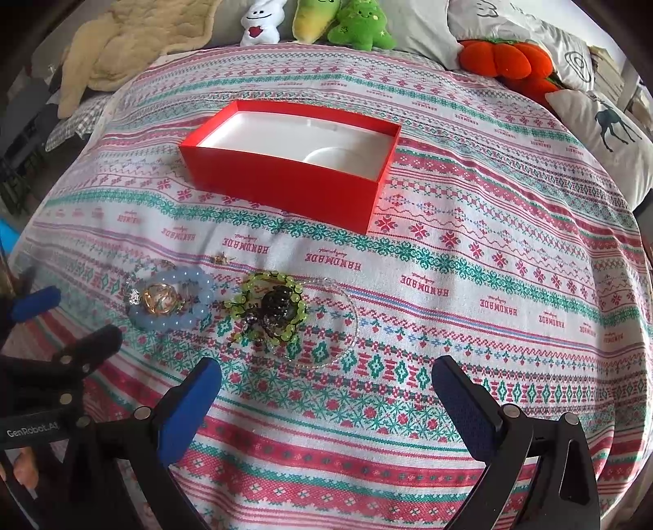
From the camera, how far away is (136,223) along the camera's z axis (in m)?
0.19

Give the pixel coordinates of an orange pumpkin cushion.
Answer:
[506, 61]

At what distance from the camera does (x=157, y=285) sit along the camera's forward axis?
17.1 cm

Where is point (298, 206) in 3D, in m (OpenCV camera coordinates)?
(-0.023, -0.065, 0.194)

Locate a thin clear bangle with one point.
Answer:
(347,326)

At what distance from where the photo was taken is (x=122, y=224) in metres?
0.19

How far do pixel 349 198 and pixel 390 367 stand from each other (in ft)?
0.38

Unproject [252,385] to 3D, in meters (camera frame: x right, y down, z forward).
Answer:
(-0.047, 0.062, 0.145)

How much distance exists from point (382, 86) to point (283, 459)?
1.524ft

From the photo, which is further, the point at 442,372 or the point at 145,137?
the point at 145,137

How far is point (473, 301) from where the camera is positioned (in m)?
0.17

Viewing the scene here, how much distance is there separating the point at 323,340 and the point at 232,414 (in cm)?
7.7

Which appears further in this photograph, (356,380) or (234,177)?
(234,177)

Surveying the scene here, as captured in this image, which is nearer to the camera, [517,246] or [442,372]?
[442,372]

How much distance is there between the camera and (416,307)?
17.4 centimetres

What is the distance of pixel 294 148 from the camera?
7.57 inches

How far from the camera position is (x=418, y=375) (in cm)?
15.2

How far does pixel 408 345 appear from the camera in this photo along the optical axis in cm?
16.3

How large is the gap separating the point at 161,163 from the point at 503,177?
0.41 m
